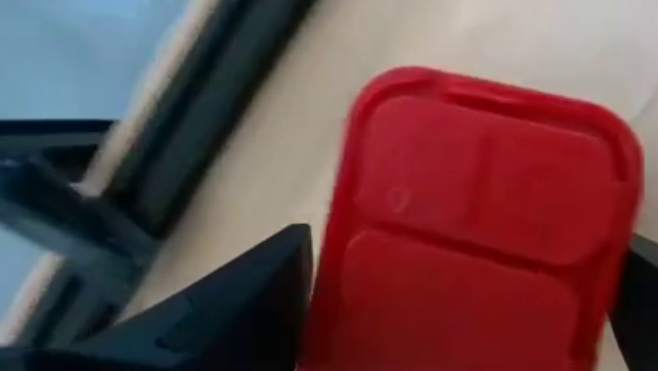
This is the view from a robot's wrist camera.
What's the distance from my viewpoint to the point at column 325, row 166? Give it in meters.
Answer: 0.175 m
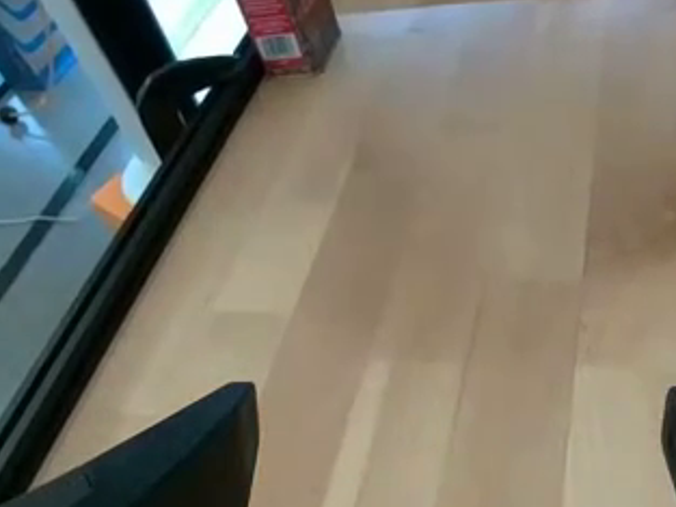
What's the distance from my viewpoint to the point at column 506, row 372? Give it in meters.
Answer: 0.300 m
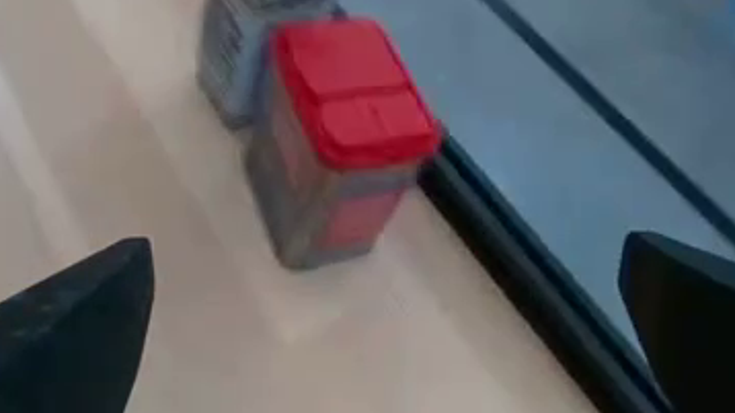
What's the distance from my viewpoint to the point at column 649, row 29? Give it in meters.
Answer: 2.042 m
